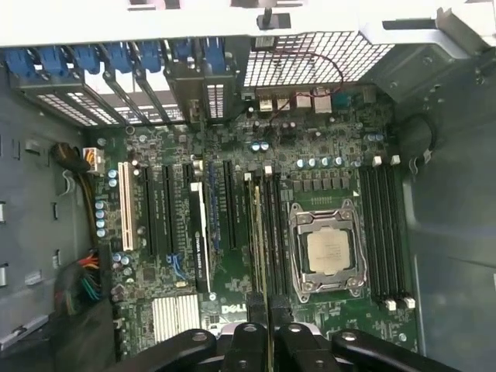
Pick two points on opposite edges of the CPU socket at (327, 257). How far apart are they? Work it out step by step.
Actual span ≈ 8.3 cm
Opposite edges: (323, 210), (331, 291)
Span in the image = √((331 - 323)² + (291 - 210)²) = 81 px
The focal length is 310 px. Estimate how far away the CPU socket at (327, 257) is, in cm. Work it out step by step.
Distance from the camera = focal length · actual span / span in the image = 310 · 8.3 / 81 = 31.8 cm
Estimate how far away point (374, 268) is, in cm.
32.0
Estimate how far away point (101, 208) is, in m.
0.300
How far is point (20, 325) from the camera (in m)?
0.195
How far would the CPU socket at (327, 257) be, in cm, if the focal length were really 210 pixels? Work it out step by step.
Distance from the camera = focal length · actual span / span in the image = 210 · 8.3 / 81 = 21.5 cm
